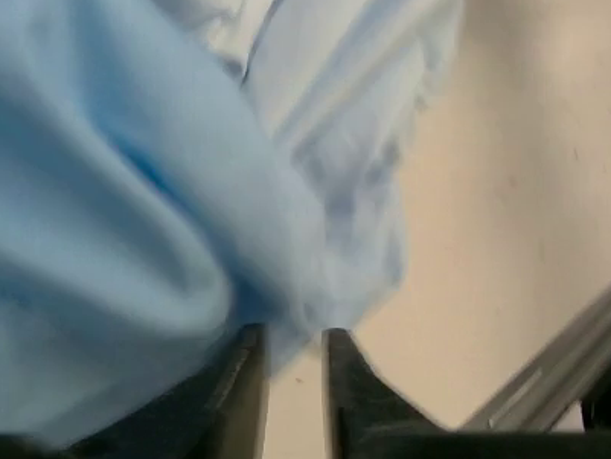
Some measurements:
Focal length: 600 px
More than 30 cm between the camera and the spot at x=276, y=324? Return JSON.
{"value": false}
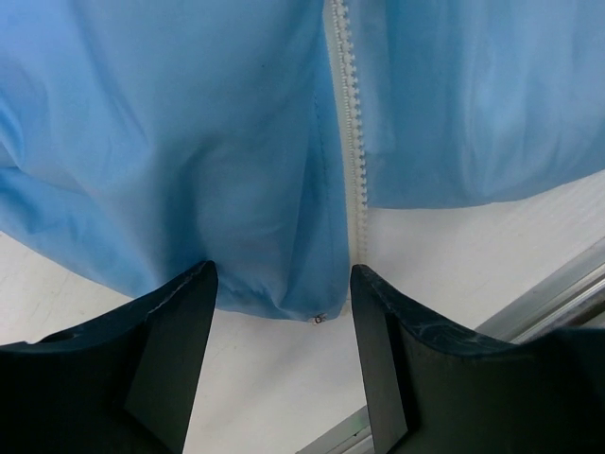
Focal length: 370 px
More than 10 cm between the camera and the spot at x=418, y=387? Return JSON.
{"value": false}
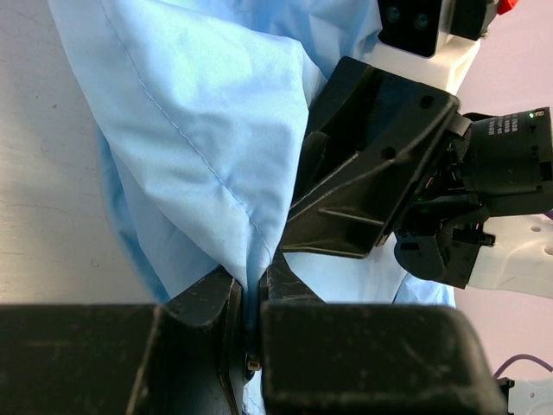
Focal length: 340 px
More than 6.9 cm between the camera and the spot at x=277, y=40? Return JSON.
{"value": true}
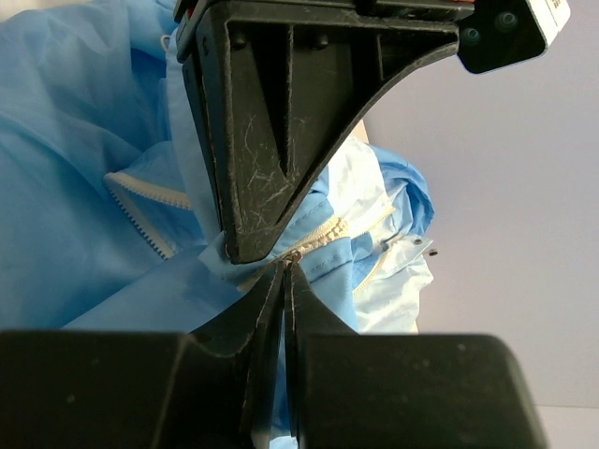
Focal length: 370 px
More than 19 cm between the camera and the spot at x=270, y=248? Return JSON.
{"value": false}
